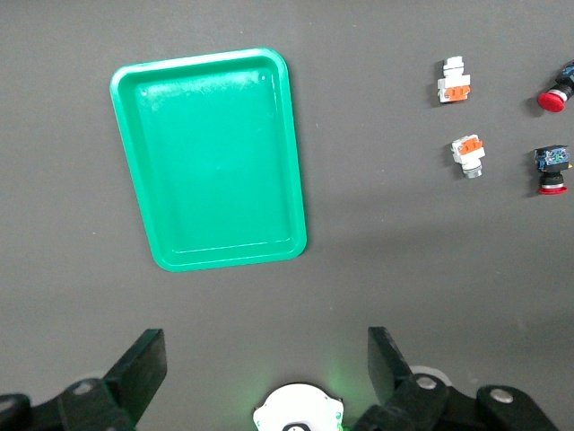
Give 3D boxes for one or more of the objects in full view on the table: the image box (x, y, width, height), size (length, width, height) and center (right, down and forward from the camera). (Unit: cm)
white and orange connector: [438, 57, 33, 46]; [6.1, 4.0, 2.8]; [24.9, -20.4, 52.0] cm
white and orange connector: [452, 135, 33, 44]; [6.9, 4.3, 2.7]; [28.9, -9.3, 55.5] cm
green plastic tray: [110, 48, 197, 224]; [32.7, 26.1, 3.0]; [-11.4, -7.6, 55.9] cm

